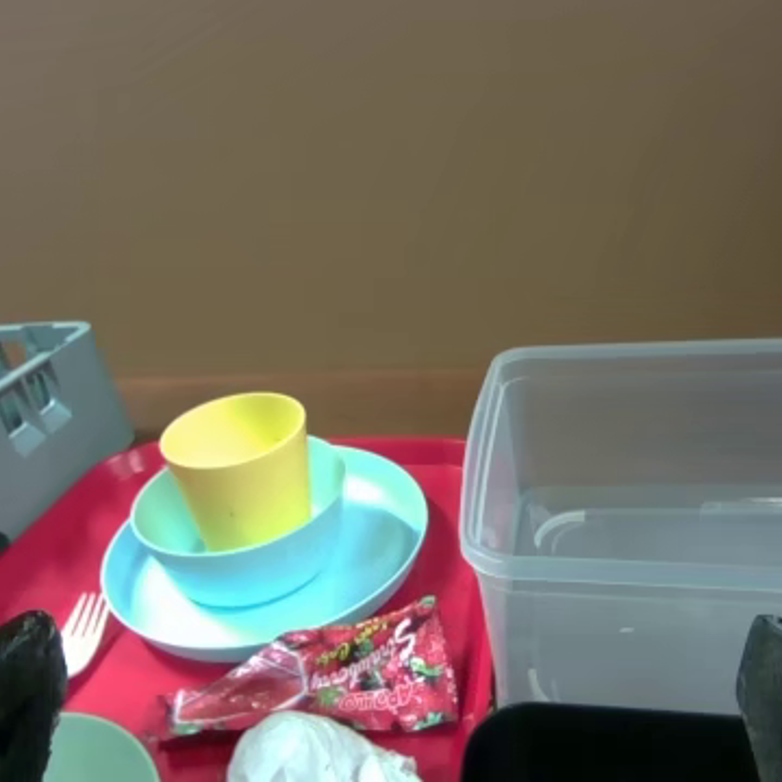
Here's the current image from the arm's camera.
Operator: Keeping the red tray @ (44, 572) where it is, which way must the small yellow plastic cup be moved to reach it, right or left?
[A] right
[B] left
Robot: [B]
Operator: Measured against the red tray @ (44, 572), does the light blue plate @ (207, 633) sit left or right in the frame?
[A] left
[B] right
Robot: [B]
Operator: Check this for me: is the small yellow plastic cup narrower than 5 inches?
[A] No
[B] Yes
Robot: [B]
Operator: The location of the bowl @ (242, 576): how do I move the small yellow plastic cup @ (231, 444) there, using the camera's left/right, up/down and forward/back?
[A] right by 0.5 inches, down by 2.5 inches and back by 1.1 inches
[B] right by 0.5 inches, up by 2.5 inches and back by 1.1 inches
Robot: [A]
Operator: Image-space vertical direction needed to move the light blue plate @ (207, 633) onto the small yellow plastic cup: up or down?
[A] down
[B] up
Robot: [B]
Operator: On the screen, to get to the small yellow plastic cup, which vertical direction does the red tray @ (44, 572) need to take?
[A] down
[B] up
Robot: [B]
